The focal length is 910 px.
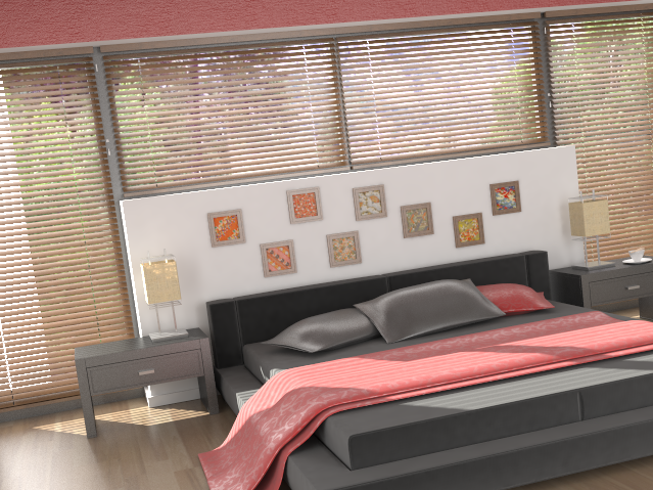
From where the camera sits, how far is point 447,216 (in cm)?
569

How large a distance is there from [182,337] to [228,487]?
1.54m

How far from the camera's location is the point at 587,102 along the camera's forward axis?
20.4ft

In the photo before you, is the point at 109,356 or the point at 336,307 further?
the point at 336,307

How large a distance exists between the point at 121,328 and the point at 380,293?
1593mm

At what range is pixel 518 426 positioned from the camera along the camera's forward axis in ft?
10.9

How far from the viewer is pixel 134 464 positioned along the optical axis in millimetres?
4174

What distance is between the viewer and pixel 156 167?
18.0ft

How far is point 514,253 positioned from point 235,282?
1.82 meters

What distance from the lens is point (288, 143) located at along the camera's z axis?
5.74 m

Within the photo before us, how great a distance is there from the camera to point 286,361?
455 centimetres

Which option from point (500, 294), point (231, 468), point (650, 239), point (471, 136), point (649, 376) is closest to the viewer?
point (649, 376)

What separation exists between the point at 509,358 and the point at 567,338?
1.38 feet

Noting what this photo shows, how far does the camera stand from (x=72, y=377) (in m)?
5.38

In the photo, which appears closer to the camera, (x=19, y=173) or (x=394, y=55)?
(x=19, y=173)

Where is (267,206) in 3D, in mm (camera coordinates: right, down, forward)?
(-350, -228, 5379)

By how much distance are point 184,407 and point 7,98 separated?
79.5 inches

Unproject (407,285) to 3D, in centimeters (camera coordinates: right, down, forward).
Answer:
(49, 25, 544)

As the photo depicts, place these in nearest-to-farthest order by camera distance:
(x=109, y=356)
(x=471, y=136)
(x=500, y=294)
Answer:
1. (x=109, y=356)
2. (x=500, y=294)
3. (x=471, y=136)

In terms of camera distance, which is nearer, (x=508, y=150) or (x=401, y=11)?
(x=401, y=11)

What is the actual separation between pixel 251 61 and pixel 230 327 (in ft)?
5.43

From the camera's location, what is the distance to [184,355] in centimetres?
485

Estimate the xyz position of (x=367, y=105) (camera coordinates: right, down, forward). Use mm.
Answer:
(260, -881, 5795)
